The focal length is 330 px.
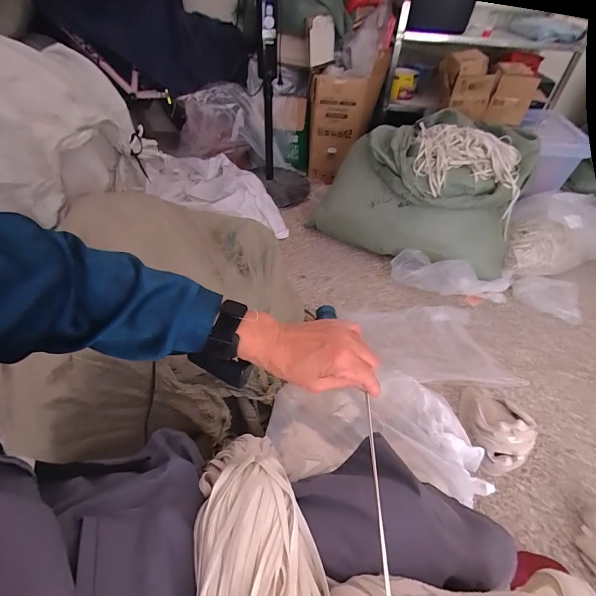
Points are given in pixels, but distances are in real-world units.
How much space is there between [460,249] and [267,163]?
0.867 meters

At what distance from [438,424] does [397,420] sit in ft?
0.253

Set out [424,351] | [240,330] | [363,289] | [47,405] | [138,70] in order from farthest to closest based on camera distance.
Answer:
[138,70]
[363,289]
[424,351]
[47,405]
[240,330]

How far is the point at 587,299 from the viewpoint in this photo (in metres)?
1.140

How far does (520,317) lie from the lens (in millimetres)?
1086

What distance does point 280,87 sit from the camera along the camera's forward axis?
1.230 metres

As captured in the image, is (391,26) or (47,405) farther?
(391,26)

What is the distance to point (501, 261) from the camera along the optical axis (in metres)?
1.133

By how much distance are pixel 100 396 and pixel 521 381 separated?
102.6 cm

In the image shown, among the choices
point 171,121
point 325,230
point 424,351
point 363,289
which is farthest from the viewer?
point 171,121

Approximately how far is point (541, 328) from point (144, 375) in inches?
45.18

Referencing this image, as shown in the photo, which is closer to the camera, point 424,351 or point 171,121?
point 424,351

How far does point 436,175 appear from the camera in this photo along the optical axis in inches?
39.65

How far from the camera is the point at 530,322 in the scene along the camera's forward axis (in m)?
1.074

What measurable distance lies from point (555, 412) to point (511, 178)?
0.669 meters

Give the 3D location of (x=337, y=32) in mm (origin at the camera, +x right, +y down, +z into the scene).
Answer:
(151, -1001, 1258)

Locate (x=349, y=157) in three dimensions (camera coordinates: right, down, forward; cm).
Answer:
(19.0, -51.3, 122.0)

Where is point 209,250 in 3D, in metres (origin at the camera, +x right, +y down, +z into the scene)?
(-0.199, -0.107, 0.750)

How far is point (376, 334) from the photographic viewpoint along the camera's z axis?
0.986 meters

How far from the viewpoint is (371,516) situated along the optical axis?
337 mm

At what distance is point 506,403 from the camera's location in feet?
2.633

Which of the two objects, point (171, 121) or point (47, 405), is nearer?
point (47, 405)

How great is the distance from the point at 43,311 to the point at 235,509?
9.39 inches
